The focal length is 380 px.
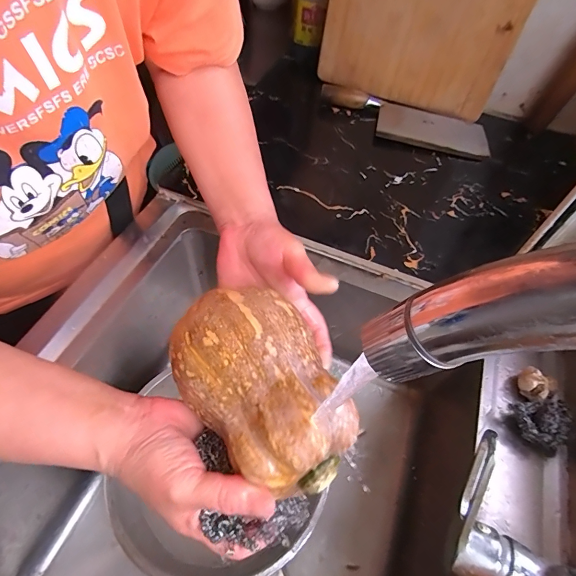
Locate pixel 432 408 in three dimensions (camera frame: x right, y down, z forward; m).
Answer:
(0.218, 0.181, 0.565)

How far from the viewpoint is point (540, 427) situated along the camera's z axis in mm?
358

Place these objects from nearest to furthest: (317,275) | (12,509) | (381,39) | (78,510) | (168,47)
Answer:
1. (317,275)
2. (168,47)
3. (12,509)
4. (78,510)
5. (381,39)

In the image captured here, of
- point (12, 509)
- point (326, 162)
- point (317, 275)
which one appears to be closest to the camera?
point (317, 275)

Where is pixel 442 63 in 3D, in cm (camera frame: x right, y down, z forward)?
(26.2, -38.3, 64.0)

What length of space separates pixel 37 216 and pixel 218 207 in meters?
0.15

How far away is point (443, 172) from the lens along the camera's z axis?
59.8cm

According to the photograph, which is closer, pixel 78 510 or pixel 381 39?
pixel 78 510

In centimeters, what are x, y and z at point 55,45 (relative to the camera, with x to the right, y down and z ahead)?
(-13.9, -14.5, 22.6)

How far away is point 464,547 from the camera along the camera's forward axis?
26.0 cm

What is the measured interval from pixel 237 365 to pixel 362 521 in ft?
1.31

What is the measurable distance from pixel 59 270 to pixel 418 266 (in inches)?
17.92

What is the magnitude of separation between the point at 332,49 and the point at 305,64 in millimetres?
83

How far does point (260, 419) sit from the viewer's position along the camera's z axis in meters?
0.23

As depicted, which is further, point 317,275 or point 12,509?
point 12,509

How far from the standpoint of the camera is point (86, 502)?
49.7 cm

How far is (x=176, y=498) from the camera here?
22.3 cm

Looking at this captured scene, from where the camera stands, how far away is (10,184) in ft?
0.88

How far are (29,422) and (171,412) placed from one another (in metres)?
0.09

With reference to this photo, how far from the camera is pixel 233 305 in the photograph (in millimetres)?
260

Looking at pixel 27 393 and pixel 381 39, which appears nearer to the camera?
pixel 27 393

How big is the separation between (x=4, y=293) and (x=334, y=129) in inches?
21.38

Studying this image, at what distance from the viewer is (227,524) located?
244 mm
